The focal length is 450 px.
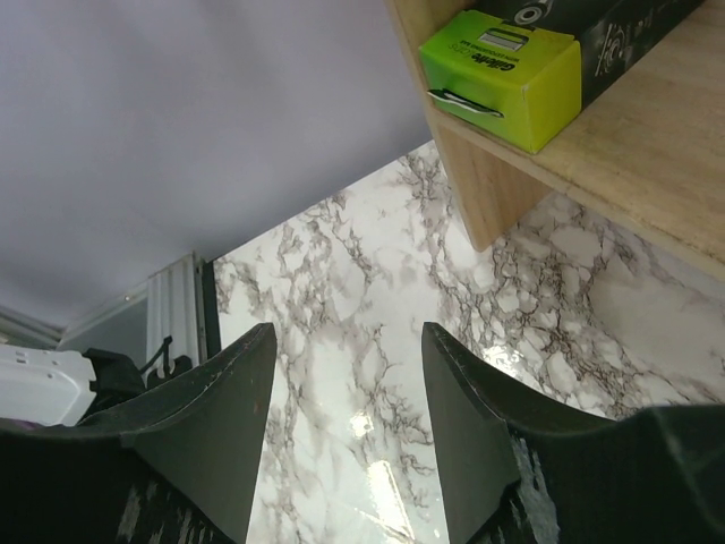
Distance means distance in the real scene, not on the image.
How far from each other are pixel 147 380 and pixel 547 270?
0.543 metres

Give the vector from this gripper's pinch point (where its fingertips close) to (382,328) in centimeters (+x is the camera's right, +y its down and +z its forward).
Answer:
(2.6, 4.3, 37.5)

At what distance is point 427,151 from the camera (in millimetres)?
646

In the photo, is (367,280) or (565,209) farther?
(367,280)

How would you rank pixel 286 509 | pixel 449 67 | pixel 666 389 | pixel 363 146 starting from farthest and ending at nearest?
pixel 363 146 → pixel 286 509 → pixel 666 389 → pixel 449 67

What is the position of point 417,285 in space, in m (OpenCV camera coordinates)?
(0.062, 0.013, 0.534)

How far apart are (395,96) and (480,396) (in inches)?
24.16

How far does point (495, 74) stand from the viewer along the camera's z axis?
267 mm

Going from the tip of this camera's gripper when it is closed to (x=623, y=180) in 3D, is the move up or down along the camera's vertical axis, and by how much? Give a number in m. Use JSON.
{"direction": "up", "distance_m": 0.074}

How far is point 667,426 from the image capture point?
34mm

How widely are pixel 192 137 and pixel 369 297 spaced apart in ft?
1.046

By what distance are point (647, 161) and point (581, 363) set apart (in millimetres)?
223

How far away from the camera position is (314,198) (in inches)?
28.56

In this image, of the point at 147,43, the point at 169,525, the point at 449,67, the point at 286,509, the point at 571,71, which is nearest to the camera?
the point at 169,525

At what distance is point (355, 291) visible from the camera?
56.6cm

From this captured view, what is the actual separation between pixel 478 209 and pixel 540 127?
0.635ft

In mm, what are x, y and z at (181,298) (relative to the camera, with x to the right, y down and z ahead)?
(-287, 38, 693)

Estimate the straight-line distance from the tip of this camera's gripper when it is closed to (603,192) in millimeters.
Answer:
193

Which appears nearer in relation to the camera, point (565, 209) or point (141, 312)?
point (565, 209)

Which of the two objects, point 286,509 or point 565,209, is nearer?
point 286,509

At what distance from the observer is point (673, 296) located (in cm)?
41.6

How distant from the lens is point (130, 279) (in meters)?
0.744

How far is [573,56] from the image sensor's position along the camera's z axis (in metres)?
0.257

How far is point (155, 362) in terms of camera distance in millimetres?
628

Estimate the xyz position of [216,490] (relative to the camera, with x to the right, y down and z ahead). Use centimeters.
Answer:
(-3.0, 4.4, 9.0)

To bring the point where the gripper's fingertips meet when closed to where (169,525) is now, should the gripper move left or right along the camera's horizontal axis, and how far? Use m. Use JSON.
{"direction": "left", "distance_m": 0.026}

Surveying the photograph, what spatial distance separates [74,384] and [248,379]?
0.401 meters
